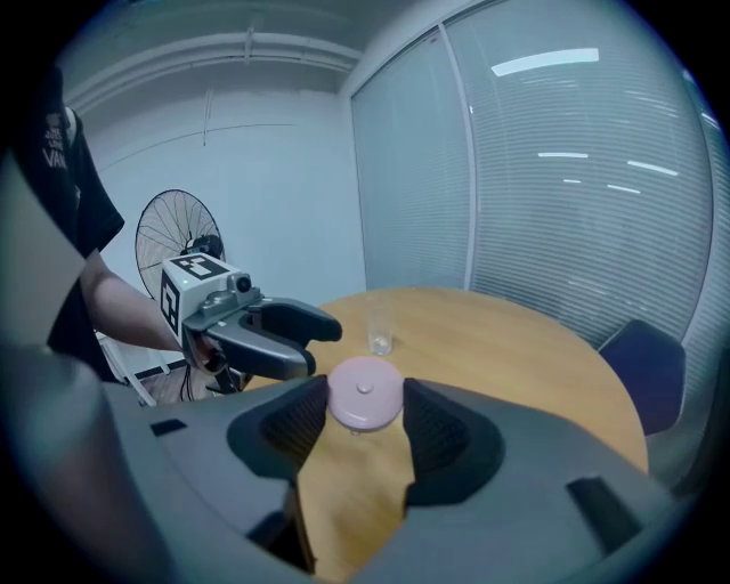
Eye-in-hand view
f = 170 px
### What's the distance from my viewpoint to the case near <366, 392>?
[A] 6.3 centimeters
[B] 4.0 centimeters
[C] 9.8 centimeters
C

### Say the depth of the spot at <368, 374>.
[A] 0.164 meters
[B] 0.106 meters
B

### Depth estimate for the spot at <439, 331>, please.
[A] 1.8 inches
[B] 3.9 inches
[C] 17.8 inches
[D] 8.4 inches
C

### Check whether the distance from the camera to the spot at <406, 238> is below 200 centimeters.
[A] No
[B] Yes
B

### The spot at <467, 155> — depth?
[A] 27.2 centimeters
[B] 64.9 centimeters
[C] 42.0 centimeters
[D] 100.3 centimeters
B

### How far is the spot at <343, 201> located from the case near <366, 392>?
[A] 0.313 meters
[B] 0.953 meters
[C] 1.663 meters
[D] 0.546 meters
C

